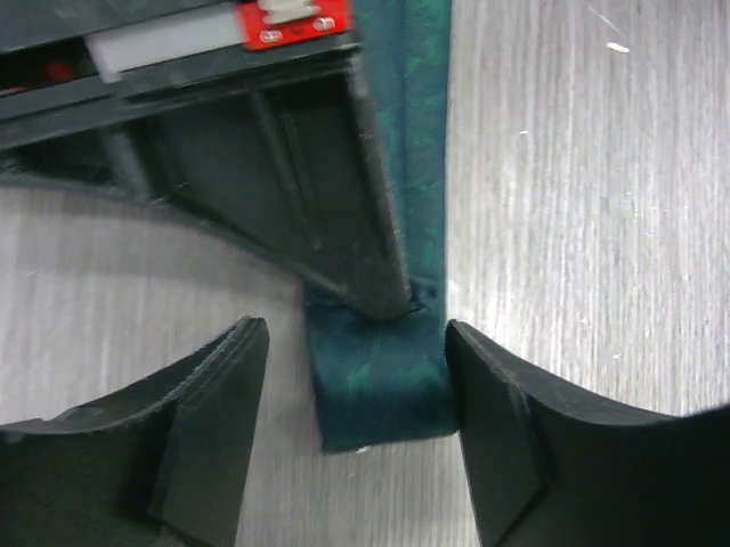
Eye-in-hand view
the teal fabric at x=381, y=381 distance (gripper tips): 0.7 in
